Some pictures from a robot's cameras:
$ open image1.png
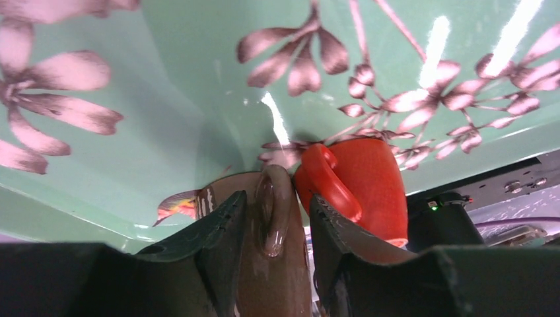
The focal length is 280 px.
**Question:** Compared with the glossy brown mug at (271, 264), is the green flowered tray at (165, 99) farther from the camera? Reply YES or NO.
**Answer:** NO

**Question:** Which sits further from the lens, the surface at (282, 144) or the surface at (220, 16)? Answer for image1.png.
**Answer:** the surface at (282, 144)

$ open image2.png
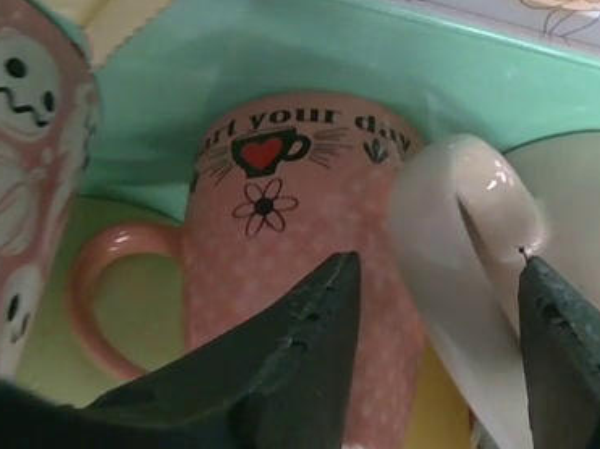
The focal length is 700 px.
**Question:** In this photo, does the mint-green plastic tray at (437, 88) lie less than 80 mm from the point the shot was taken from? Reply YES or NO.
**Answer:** NO

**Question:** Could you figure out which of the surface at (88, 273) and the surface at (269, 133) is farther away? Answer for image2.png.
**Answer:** the surface at (88, 273)

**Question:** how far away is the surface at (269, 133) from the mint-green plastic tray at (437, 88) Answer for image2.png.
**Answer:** approx. 45 mm

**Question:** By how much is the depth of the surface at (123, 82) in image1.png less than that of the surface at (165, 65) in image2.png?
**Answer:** 83 mm

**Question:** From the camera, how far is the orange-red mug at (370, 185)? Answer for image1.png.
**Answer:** approx. 152 mm

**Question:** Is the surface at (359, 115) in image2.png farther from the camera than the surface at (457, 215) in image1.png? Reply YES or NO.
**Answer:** NO

